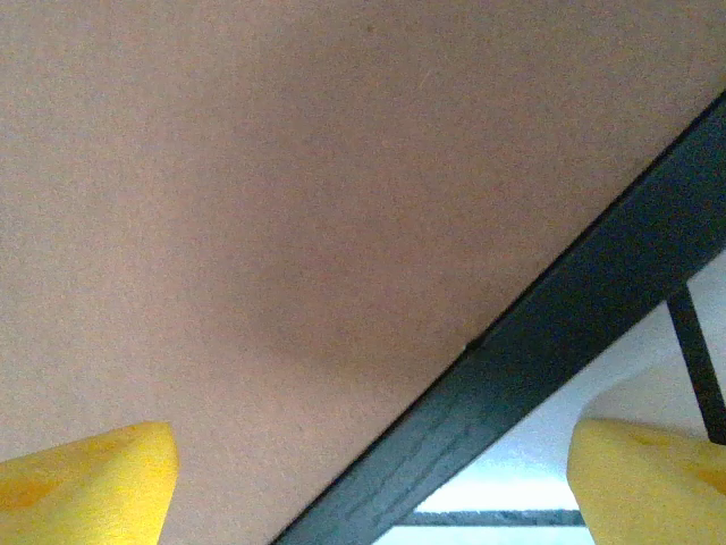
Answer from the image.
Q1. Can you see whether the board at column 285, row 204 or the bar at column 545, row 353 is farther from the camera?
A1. The board

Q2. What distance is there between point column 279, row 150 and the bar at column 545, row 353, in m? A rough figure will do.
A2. 0.08m

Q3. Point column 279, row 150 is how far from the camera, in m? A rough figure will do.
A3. 0.11m

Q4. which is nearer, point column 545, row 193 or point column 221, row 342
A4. Point column 545, row 193

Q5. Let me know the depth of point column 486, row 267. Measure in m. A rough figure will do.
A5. 0.09m

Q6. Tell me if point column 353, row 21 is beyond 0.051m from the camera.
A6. Yes

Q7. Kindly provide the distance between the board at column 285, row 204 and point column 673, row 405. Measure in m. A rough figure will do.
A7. 0.09m

